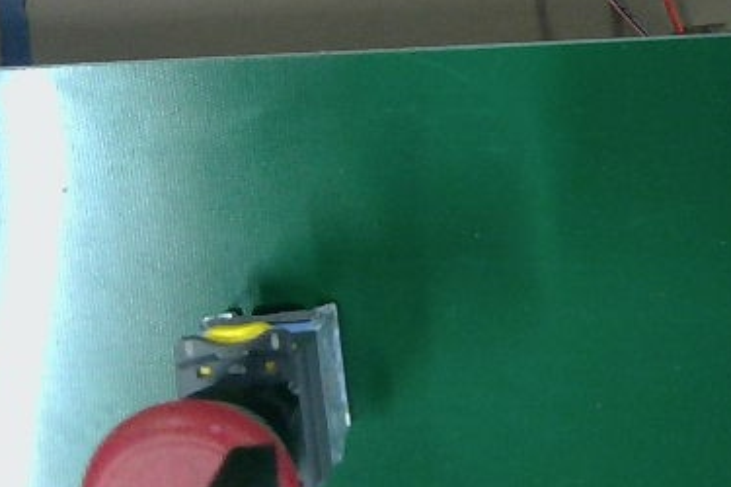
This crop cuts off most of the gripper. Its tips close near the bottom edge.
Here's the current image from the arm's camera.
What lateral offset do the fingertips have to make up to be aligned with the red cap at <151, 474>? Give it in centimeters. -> 7.5cm to the left.
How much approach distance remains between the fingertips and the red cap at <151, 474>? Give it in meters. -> 0.012m.
